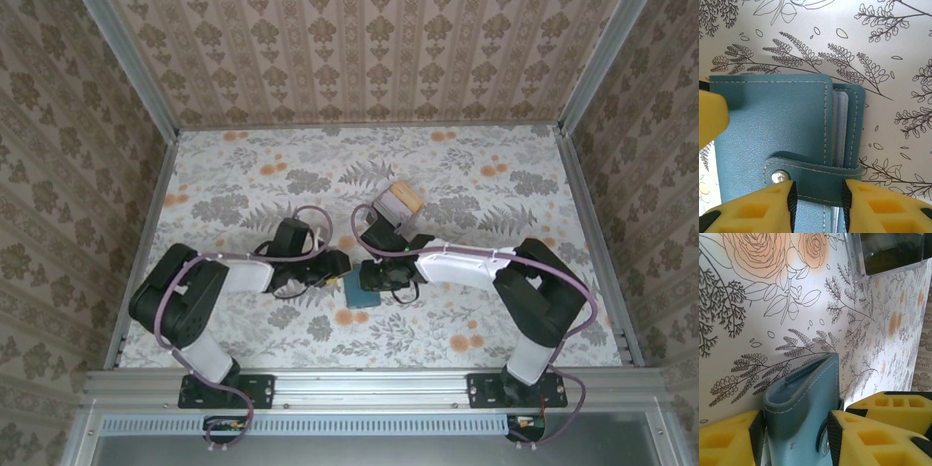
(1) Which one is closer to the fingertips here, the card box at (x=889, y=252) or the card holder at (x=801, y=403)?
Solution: the card holder
